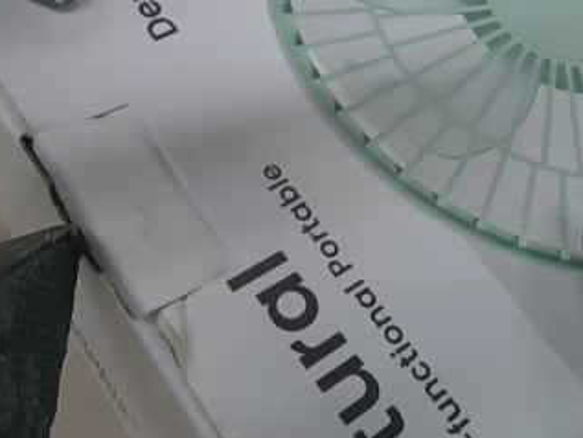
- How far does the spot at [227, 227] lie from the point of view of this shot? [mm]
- approx. 101 mm
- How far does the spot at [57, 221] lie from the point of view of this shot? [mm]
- approx. 106 mm
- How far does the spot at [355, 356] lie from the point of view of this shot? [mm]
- approx. 97 mm
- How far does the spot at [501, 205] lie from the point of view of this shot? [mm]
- approx. 110 mm
